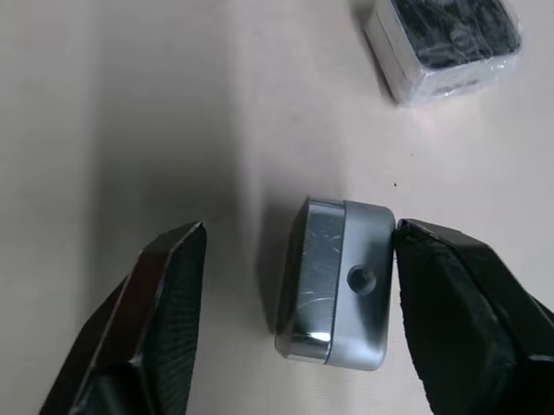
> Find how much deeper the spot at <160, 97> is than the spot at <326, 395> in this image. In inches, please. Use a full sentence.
Taking the spot at <326, 395> as the reference, the spot at <160, 97> is farther away by 0.9 inches.
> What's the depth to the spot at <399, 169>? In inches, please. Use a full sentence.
Measured from the camera, the spot at <399, 169> is 5.4 inches away.
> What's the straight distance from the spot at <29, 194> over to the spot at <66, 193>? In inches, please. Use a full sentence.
Going straight from the spot at <29, 194> to the spot at <66, 193> covers 0.5 inches.
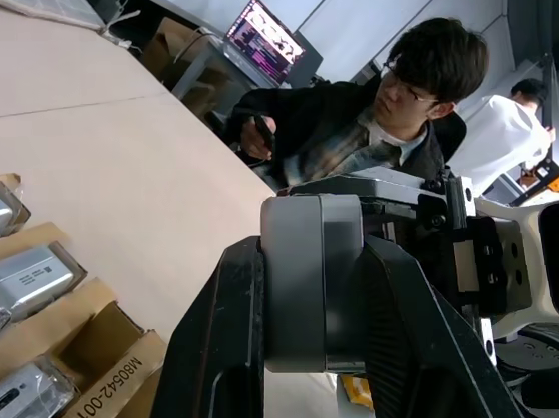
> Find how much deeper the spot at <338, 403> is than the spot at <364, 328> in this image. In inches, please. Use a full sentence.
Taking the spot at <364, 328> as the reference, the spot at <338, 403> is farther away by 11.9 inches.
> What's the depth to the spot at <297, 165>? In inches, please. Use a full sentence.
Measured from the camera, the spot at <297, 165> is 39.8 inches away.
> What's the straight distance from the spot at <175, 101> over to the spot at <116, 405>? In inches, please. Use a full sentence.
Going straight from the spot at <175, 101> to the spot at <116, 405> covers 21.3 inches.
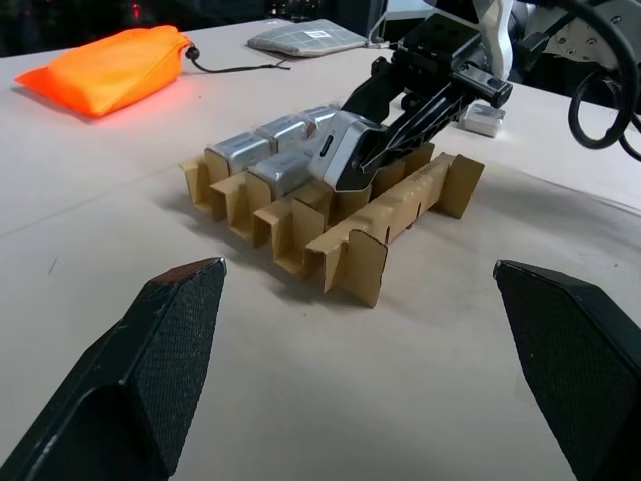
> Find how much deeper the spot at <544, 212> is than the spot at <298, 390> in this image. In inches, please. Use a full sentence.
Taking the spot at <298, 390> as the reference, the spot at <544, 212> is farther away by 6.1 inches.
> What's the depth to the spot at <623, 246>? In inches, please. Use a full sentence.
Measured from the camera, the spot at <623, 246> is 12.5 inches away.
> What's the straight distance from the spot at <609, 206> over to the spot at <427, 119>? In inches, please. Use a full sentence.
Going straight from the spot at <609, 206> to the spot at <427, 119> covers 9.6 inches.
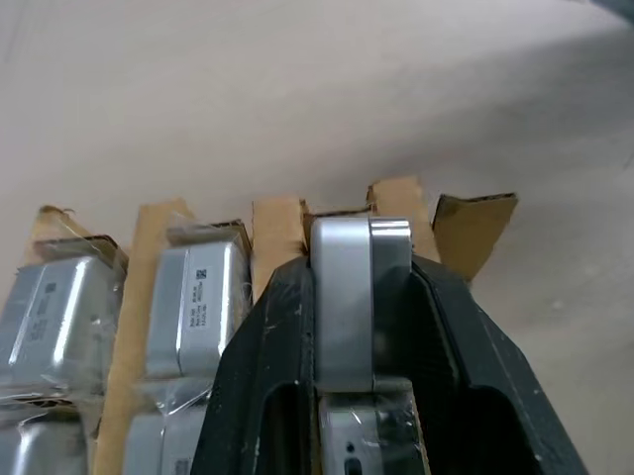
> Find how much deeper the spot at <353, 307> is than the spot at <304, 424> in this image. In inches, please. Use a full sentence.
Taking the spot at <304, 424> as the reference, the spot at <353, 307> is farther away by 0.8 inches.
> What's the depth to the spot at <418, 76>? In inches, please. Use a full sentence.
Measured from the camera, the spot at <418, 76> is 8.6 inches away.
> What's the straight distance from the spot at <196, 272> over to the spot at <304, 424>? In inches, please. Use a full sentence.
Going straight from the spot at <196, 272> to the spot at <304, 424> covers 2.6 inches.
